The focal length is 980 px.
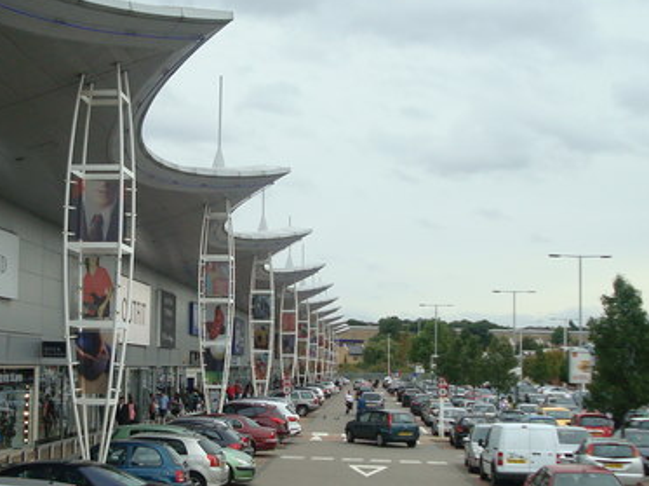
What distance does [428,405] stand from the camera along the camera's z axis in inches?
2221

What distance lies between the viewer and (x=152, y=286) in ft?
173

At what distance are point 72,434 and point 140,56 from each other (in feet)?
66.9

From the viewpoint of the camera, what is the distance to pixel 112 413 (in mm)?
23867

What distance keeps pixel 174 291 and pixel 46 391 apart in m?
26.2

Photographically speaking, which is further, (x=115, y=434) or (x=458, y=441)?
(x=458, y=441)

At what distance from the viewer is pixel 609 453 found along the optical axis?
81.5 feet

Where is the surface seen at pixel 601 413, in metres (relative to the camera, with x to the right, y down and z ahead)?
(11.58, 7.19, 42.02)

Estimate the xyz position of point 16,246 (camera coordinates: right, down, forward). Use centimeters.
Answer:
(-973, 10, 3023)

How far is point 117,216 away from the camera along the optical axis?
23.5 metres

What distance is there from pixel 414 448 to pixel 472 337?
132ft

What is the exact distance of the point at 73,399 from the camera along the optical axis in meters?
23.6

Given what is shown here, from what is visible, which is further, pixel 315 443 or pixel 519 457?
pixel 315 443

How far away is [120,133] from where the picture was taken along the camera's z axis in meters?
23.0

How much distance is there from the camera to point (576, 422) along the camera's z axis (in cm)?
4061

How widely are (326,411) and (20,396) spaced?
39.8 metres

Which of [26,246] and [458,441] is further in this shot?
[458,441]

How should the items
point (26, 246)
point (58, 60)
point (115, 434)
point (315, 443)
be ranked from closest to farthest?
point (58, 60), point (115, 434), point (26, 246), point (315, 443)

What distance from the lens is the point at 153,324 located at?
173 ft

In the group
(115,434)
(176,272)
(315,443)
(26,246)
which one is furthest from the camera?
(176,272)

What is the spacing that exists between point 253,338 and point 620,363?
22837 mm

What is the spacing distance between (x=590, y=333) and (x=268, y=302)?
22.5 metres

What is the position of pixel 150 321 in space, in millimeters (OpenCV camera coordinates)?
(-9274, 4173, 51444)
